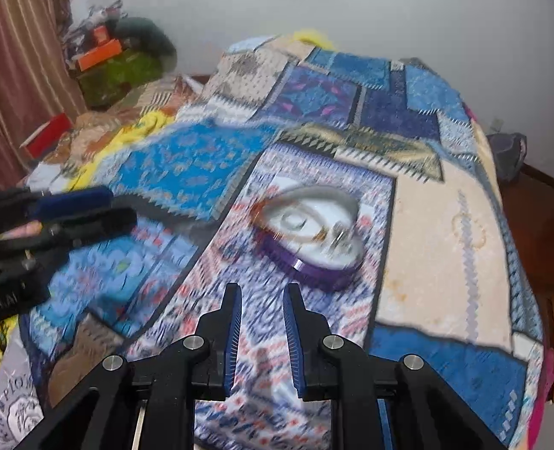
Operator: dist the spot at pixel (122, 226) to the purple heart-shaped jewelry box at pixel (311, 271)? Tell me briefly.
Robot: Around 13.5 centimetres.
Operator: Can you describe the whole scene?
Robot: A bed is covered with a patchwork-style spread in blue, cream and floral patterns, and an open purple container with a few small things inside sits on it. Black gripper fingers reach in from the bottom of the view, and another dark mechanical part shows at the left. Behind the bed are a pale wall, a brownish curtain and some clutter.
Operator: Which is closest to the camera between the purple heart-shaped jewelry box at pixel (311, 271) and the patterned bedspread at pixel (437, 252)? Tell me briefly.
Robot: Looks like the purple heart-shaped jewelry box.
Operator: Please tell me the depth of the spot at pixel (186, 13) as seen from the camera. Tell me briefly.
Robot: Looks like 118.0 centimetres.
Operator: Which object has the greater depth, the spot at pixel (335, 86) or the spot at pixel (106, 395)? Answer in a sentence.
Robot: The spot at pixel (335, 86) is the more distant one.
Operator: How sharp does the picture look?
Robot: Somewhat soft, with limited fine detail
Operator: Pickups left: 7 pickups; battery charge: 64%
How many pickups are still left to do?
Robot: There are 7 pickups left to do.
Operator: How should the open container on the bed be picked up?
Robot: Grip it gently by its outer sides and keep it level so nothing inside falls out.
